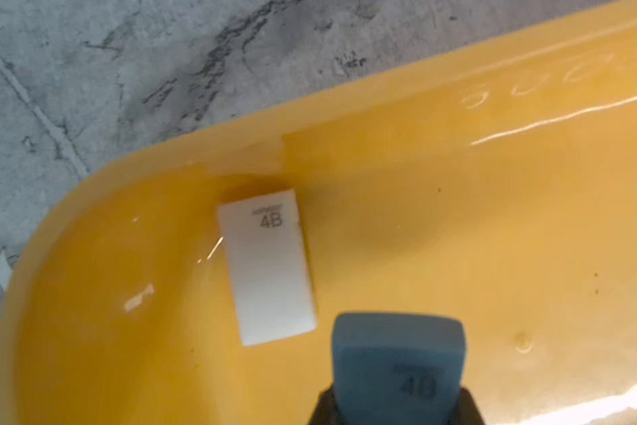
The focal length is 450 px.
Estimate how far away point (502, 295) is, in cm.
14.8
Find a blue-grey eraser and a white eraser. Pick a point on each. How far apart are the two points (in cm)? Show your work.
Blue-grey eraser: pixel (397, 357), depth: about 7.7 cm
White eraser: pixel (267, 274), depth: about 14.5 cm
Offset in the image plane: about 4.0 cm
Depth offset = 14.5 - 7.7 = 6.8 cm
Straight-line distance = sqrt(offset in the image plane^2 + depth offset^2) = sqrt(4.0^2 + 6.8^2) = 7.9 cm
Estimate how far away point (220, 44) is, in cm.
15.7
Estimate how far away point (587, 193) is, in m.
0.144
